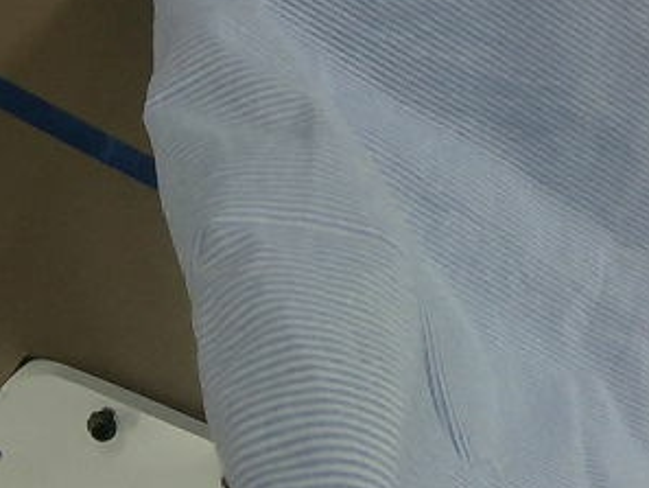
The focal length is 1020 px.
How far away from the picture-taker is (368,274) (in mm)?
221

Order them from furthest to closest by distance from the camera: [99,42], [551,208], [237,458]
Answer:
[551,208] > [99,42] > [237,458]

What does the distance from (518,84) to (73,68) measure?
159 mm

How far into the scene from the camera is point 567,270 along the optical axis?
15.61 inches

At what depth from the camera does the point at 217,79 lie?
267mm

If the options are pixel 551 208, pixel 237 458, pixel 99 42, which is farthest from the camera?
pixel 551 208

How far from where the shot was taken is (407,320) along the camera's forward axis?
0.22 metres

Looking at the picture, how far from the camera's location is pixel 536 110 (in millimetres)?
379

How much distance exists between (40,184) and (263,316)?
0.587 ft

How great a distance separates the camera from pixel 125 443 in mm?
382

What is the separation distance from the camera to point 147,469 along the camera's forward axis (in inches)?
15.22

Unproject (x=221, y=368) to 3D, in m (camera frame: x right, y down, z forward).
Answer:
(-0.020, 0.025, 0.202)

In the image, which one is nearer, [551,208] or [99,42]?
[99,42]

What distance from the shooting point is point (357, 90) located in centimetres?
35.3

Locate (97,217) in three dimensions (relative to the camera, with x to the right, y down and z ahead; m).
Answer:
(-0.082, -0.009, 0.364)

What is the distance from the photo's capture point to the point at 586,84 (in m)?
0.38

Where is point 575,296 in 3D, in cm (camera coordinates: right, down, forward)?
(9.7, 2.0, 40.0)

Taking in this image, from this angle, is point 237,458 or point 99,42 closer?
point 237,458

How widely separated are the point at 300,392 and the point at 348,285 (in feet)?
0.11

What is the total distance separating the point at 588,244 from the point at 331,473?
0.25 m

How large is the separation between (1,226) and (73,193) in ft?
0.09

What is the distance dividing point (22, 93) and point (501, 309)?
7.44 inches
